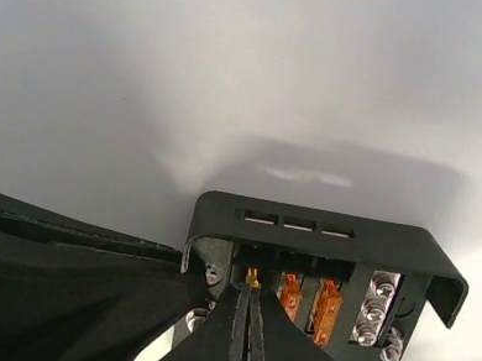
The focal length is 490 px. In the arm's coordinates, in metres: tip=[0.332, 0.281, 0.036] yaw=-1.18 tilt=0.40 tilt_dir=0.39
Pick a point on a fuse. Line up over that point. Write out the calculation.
Fuse: pixel (330, 301)
Spot straight below the gripper: (242, 246)
Gap right in the picture ≈ 0.028 m
Gap up in the picture ≈ -0.001 m
Picture right, in the arm's axes = (cos(yaw), sin(yaw)) = (cos(-1.18), sin(-1.18)) = (0.381, -0.925)
Picture up, in the arm's axes = (-sin(yaw), cos(yaw)) = (0.925, 0.381)
Move = gap right × picture right + gap up × picture up = 0.028 × (0.381, -0.925) + (-0.001) × (0.925, 0.381) = (0.010, -0.026) m
Goal = tip + move = (0.332, 0.281) + (0.010, -0.026) = (0.342, 0.255) m
Distance to move = √(0.010² + (-0.026)²) = 0.028 m
Lined up already (within 0.02 m)? 0.028 ≥ 0.02, so no
